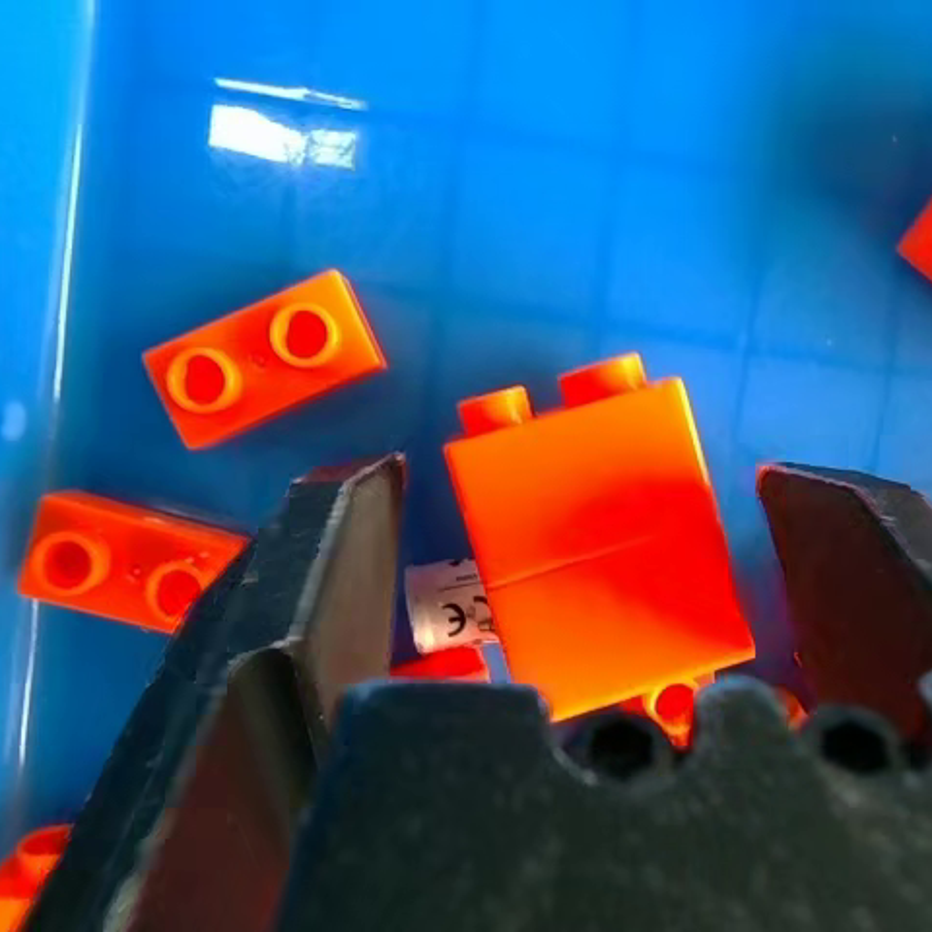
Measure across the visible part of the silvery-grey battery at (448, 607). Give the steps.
Real size ≈ 1.3 cm
Edges: (441, 562), (455, 646)
Apparent size = √((455 − 441)² + (646 − 562)²) = 85 px
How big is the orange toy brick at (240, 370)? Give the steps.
Real size ≈ 2.9 cm
Edges: (163, 405), (363, 315)
Apparent size = √((363 − 163)² + (405 − 315)²) = 219 px
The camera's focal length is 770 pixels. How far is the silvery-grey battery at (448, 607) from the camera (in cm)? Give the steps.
Distance from the camera = focal length × real size ÷ apparent size = 770 × 1.3 ÷ 85 = 11.8 cm
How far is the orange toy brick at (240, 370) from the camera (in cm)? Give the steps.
Distance from the camera = focal length × real size ÷ apparent size = 770 × 2.9 ÷ 219 = 10.2 cm
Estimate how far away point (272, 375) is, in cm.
10.4
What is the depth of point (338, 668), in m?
0.075
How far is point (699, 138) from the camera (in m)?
0.125
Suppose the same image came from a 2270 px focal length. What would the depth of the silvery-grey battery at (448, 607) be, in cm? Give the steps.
Distance from the camera = focal length × real size ÷ apparent size = 2270 × 1.3 ÷ 85 = 34.7 cm
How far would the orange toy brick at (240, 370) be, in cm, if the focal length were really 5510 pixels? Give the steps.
Distance from the camera = focal length × real size ÷ apparent size = 5510 × 2.9 ÷ 219 = 73.0 cm
